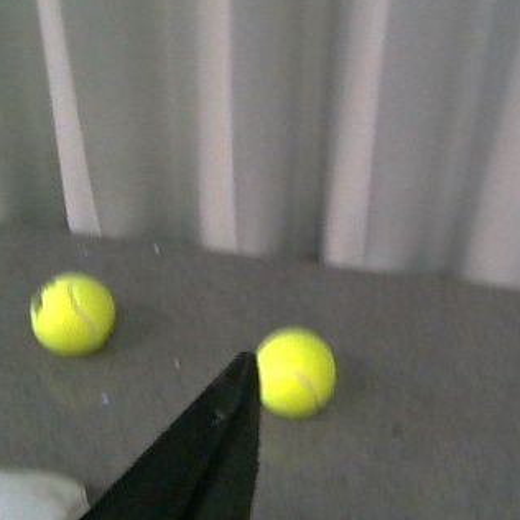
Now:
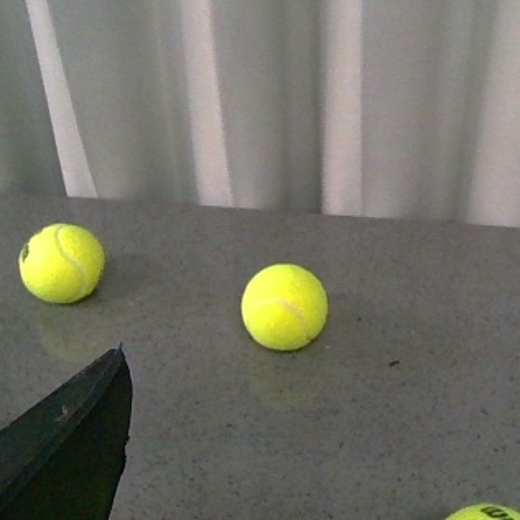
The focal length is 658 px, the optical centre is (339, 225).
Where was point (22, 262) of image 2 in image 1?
[34, 312]
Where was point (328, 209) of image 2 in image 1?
[330, 259]
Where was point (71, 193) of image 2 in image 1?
[74, 228]
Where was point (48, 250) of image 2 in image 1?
[61, 304]
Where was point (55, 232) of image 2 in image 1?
[68, 285]
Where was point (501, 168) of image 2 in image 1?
[500, 231]
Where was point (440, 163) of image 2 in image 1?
[441, 221]
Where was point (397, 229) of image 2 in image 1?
[397, 284]
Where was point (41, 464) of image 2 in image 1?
on the gripper
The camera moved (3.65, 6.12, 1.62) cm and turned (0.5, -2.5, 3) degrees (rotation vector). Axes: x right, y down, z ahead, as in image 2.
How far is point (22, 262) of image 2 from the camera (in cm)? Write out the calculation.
Same point in image 1: (34, 312)
Lens distortion: small
Corrected for the turn = (34, 312) rotated by (-0.5, 2.5, -3) degrees = (73, 331)
Parallax in y = 331 - 262 = 69 px
Pixels from centre = 331 - 225 = 106 px
Depth = (focal length * move down - pixels from centre * move ahead) / parallax = (658 * 6.12 - 106 * 1.62) / 69 = (4026.96 - 171.72) / 69 = 3855.24 / 69 = 55.9 cm
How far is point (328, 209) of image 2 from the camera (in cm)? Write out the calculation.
Same point in image 1: (330, 259)
Lens distortion: small
Corrected for the turn = (330, 259) rotated by (-0.5, 2.5, -3) degrees = (361, 264)
Parallax in y = 264 - 209 = 55 px
Pixels from centre = 264 - 225 = 39 px
Depth = (focal length * move down - pixels from centre * move ahead) / parallax = (658 * 6.12 - 39 * 1.62) / 55 = (4026.96 - 63.18) / 55 = 3963.78 / 55 = 72.1 cm
